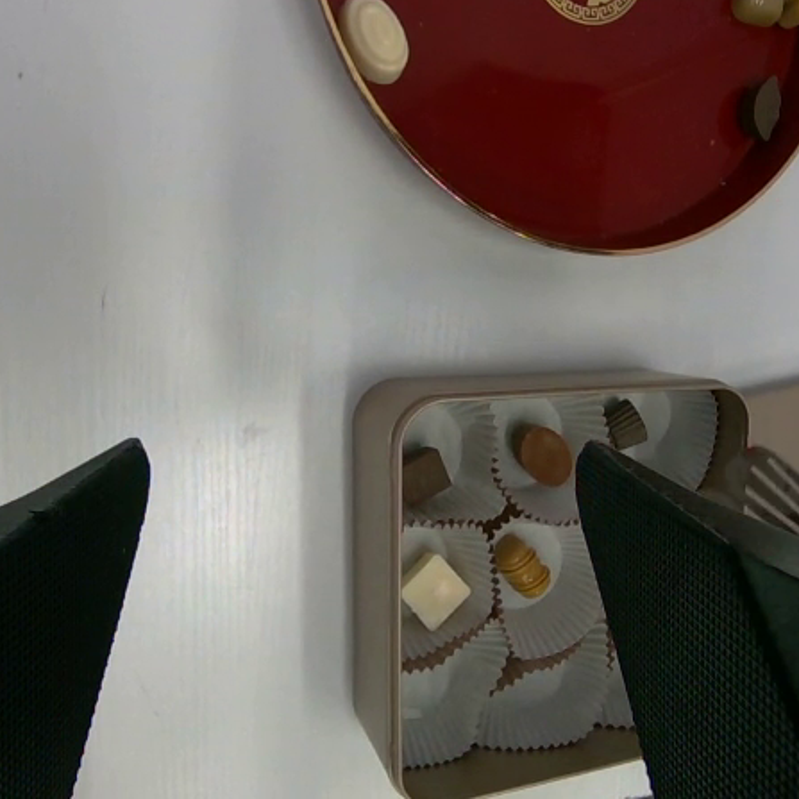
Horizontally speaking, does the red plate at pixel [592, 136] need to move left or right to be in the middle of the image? Left.
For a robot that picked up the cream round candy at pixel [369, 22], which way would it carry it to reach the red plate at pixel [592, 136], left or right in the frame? Right.
